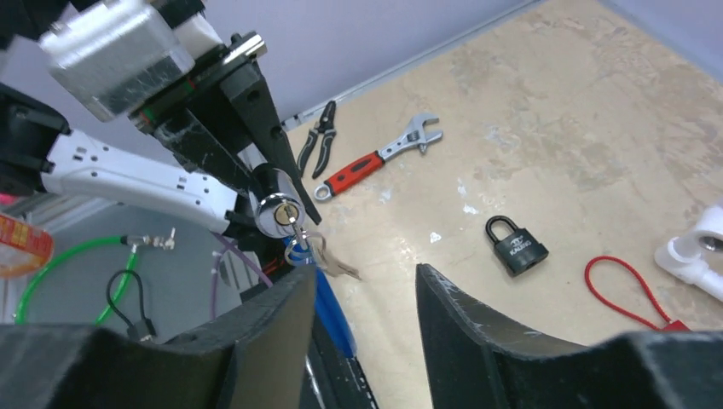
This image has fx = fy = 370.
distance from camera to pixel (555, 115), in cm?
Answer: 62
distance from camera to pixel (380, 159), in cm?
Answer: 63
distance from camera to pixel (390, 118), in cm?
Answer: 69
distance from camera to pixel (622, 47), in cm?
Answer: 65
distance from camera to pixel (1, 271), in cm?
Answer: 64
